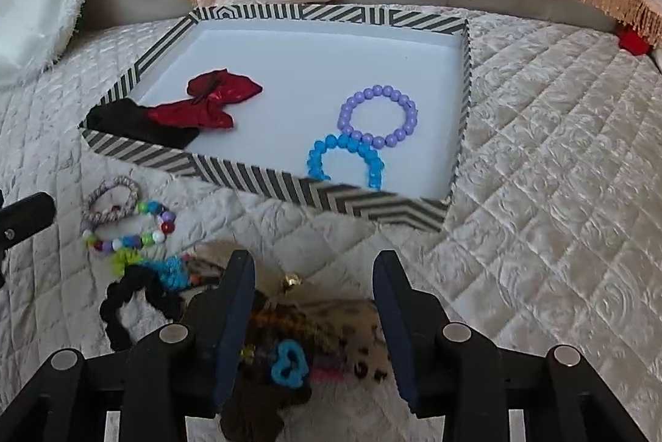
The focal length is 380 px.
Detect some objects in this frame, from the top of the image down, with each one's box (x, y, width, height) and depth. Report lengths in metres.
- striped box tray: [80, 4, 390, 227]; 0.239 m
- red hair bow: [149, 69, 114, 60]; 0.327 m
- purple bead bracelet: [337, 84, 81, 66]; 0.300 m
- blue bead bracelet: [308, 133, 77, 57]; 0.264 m
- colorful bead bracelet: [82, 176, 94, 77]; 0.262 m
- black scrunchie: [99, 264, 85, 88]; 0.208 m

